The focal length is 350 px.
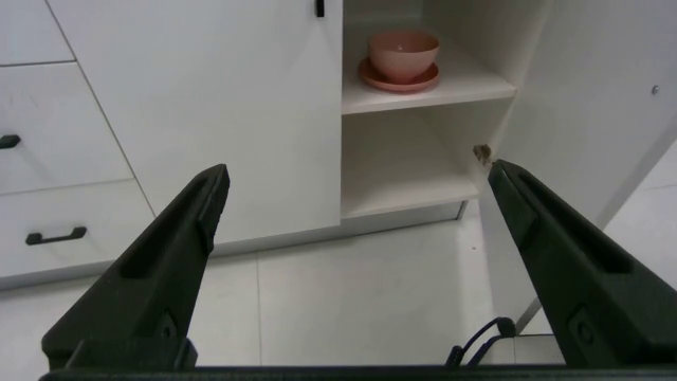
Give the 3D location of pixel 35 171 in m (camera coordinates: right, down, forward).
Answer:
(-0.514, -0.041, 0.592)

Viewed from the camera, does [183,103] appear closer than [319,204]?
Yes

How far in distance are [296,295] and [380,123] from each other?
22.21 inches

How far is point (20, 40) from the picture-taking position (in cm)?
46.9

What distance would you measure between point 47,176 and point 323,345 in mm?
595

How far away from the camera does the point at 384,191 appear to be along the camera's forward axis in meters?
0.877

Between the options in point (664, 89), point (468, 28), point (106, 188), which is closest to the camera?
point (664, 89)

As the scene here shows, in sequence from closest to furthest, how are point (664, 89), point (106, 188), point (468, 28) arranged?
point (664, 89), point (106, 188), point (468, 28)

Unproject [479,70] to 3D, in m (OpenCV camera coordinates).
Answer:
(0.316, -0.276, 0.758)

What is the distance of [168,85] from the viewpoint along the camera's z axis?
21.12 inches

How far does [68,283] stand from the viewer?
808mm

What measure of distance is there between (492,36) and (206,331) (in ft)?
2.863

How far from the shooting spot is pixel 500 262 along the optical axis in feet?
2.805

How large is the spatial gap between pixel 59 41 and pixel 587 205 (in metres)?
0.863

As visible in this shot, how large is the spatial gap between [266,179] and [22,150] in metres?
0.393

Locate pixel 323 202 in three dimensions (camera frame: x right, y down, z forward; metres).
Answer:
(-0.027, 0.014, 0.747)

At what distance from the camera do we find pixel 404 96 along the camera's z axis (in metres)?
0.672

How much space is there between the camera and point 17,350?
27.75 inches

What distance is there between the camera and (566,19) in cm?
56.6

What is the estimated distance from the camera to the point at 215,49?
20.25 inches

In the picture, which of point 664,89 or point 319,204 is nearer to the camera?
point 664,89

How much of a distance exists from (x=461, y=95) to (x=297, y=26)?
35.3cm

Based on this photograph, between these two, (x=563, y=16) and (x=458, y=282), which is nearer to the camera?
(x=563, y=16)
